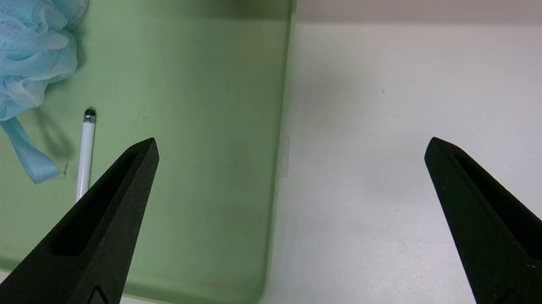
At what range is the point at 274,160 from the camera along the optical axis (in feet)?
0.873

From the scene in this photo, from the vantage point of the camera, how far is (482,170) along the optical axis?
9.8 centimetres

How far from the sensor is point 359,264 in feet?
0.856

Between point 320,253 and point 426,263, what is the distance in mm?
76

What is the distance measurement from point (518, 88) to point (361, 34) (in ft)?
0.362

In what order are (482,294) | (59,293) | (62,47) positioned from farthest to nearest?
(62,47), (482,294), (59,293)

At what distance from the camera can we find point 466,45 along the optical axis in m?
0.243

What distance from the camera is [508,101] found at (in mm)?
241

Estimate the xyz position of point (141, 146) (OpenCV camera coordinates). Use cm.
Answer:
(-4.1, -0.2, 10.8)

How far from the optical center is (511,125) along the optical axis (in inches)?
9.48

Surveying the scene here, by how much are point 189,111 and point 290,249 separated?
5.26 inches

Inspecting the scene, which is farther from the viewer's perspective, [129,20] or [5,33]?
[129,20]

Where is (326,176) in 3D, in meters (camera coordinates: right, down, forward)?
(0.041, 0.018, 0.262)

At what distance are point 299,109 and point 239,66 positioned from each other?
0.056 m

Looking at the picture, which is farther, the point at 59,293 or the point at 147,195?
the point at 147,195

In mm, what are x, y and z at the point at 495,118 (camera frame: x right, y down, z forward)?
(152, -23, 242)

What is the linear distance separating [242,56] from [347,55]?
78 mm

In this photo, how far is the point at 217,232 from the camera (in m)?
0.276

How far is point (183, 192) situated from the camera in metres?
0.279

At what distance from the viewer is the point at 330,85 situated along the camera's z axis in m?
0.259

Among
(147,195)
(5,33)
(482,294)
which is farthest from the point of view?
(5,33)

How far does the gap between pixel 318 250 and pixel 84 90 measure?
0.232 m

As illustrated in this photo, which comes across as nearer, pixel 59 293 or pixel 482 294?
pixel 59 293
